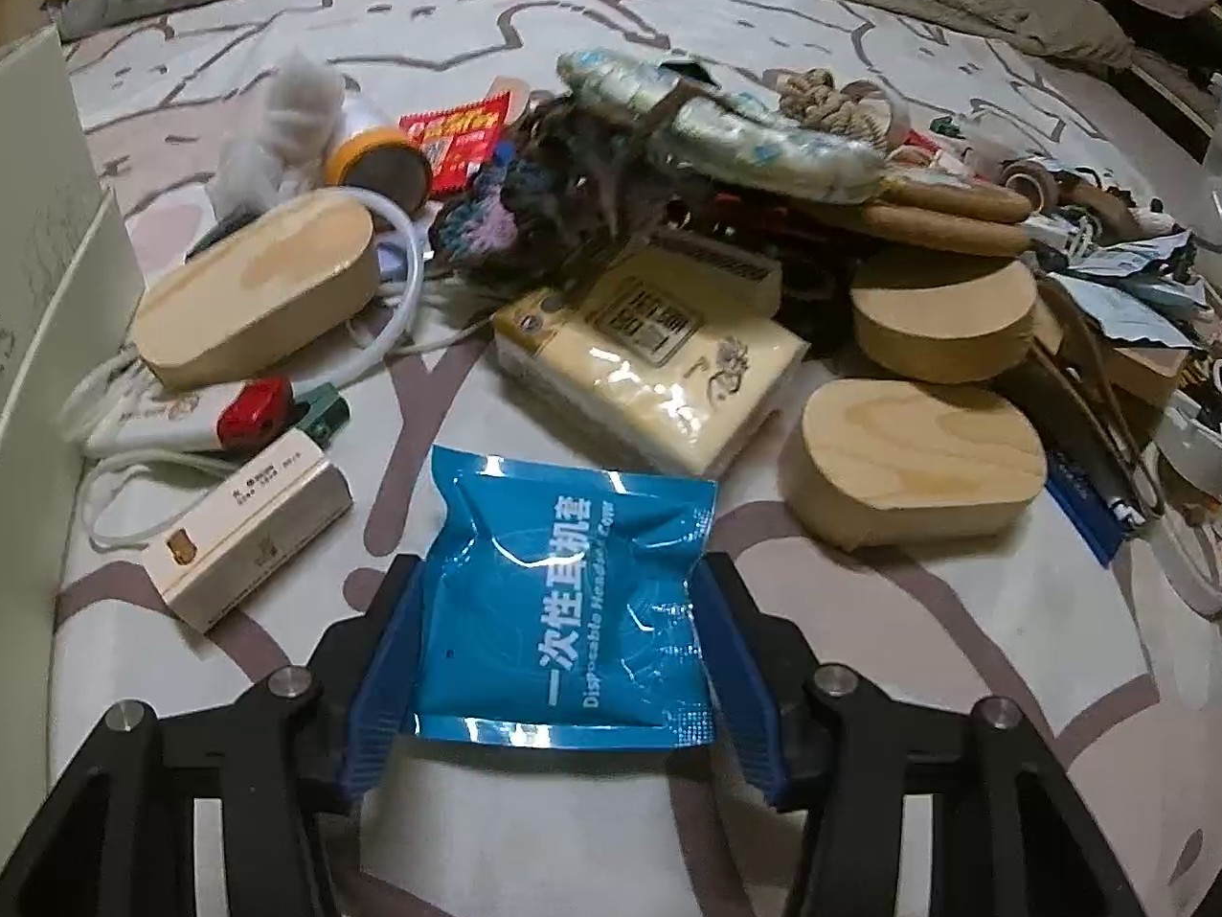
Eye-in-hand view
Estimate, in the real 3D scene, the distance from the blue packet at (559, 631) to the yellow tissue pack at (660, 355).
[1] 3.0in
[2] 1.4in
[3] 0.7in
[4] 6.3in
1
The yellow tissue pack width?
[1] 8.8in
[2] 5.7in
[3] 2.4in
[4] 3.7in
3
Need the closer of the blue packet and the yellow tissue pack to the camera.
[1] the blue packet
[2] the yellow tissue pack
1
The small cream box is how far from the camera?
[1] 5.2in
[2] 10.8in
1
